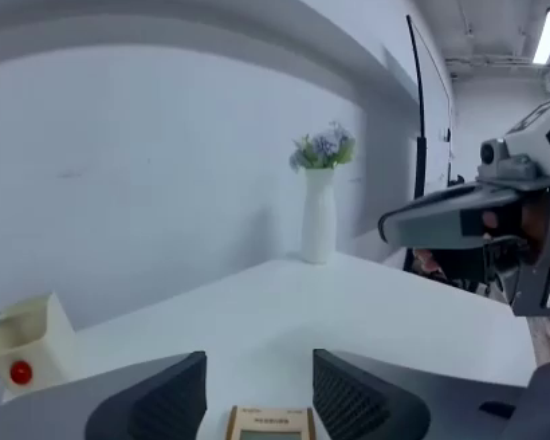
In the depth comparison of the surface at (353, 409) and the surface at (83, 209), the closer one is the surface at (353, 409).
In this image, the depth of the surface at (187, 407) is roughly 6.0 cm.
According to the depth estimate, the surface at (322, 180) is 48.4 cm from the camera.
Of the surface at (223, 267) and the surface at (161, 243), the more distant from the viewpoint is the surface at (223, 267).
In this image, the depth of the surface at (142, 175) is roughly 40.5 cm.
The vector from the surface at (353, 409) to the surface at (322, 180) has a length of 46.8 cm.
